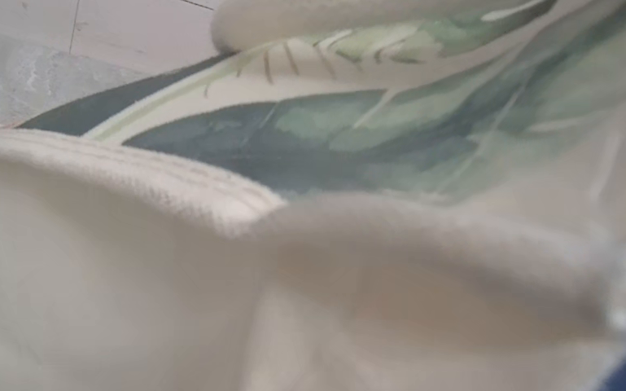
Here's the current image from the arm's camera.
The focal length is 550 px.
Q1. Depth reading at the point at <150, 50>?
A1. Approximately 0.602m

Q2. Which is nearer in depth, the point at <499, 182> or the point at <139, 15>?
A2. The point at <499, 182>

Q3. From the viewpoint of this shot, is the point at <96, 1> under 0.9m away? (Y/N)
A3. Y

